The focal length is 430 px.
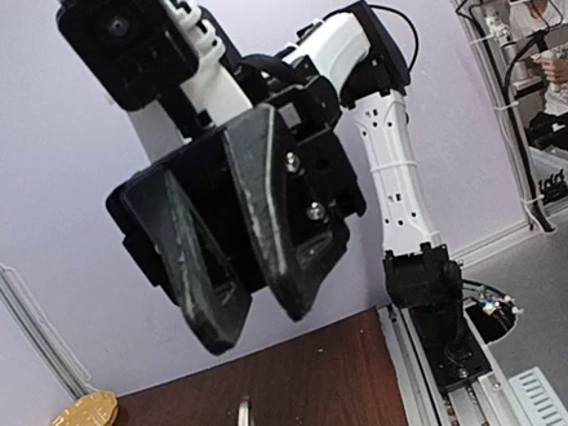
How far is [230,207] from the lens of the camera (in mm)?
176

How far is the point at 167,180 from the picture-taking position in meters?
0.155

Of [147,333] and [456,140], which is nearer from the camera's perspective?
[456,140]

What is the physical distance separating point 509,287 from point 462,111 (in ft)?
0.946

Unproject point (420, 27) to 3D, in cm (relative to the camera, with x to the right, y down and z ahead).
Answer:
(21.9, -29.6, 63.1)

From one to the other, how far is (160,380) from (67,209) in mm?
407

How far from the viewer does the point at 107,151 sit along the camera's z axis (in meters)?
0.715

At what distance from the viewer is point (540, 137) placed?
3.300ft

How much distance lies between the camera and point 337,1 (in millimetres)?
626

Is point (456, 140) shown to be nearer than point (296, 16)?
No

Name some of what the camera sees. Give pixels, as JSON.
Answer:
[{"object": "small silver keyring", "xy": [243, 422]}]

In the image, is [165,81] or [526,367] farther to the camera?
[526,367]

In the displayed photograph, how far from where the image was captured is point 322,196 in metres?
0.173

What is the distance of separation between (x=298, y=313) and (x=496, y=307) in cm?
54.1

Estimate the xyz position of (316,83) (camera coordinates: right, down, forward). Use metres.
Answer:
(0.024, -0.093, 0.303)

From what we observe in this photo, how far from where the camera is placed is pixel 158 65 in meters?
0.143

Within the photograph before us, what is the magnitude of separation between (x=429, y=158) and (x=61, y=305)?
77.2 centimetres

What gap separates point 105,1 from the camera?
12.3 centimetres
